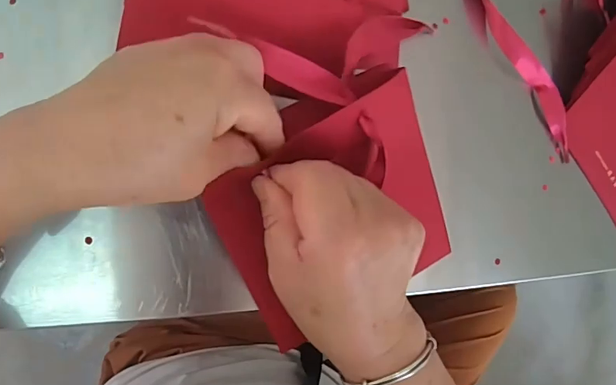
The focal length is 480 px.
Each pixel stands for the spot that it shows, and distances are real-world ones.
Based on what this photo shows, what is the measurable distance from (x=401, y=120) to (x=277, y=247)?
10.5cm

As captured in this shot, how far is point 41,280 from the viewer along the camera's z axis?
26.4 centimetres

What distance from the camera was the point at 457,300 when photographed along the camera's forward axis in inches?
20.74

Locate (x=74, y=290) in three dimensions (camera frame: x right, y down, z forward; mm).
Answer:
(-145, 59, 266)

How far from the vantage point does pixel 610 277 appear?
1.23 meters

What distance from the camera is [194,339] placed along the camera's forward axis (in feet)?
1.37

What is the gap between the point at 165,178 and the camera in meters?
0.18

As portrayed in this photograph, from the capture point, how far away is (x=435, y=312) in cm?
51.0

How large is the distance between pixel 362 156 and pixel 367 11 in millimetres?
94

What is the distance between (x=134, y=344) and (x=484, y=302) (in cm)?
41.1

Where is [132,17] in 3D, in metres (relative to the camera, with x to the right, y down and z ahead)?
(-0.099, -0.109, 0.258)

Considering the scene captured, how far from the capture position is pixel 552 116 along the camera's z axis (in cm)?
35.5

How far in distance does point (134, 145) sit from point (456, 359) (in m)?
0.48

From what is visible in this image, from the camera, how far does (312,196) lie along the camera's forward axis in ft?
0.72

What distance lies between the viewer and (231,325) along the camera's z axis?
426mm

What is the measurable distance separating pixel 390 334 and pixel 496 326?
384mm

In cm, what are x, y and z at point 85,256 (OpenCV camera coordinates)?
(-13.6, 3.7, 26.7)
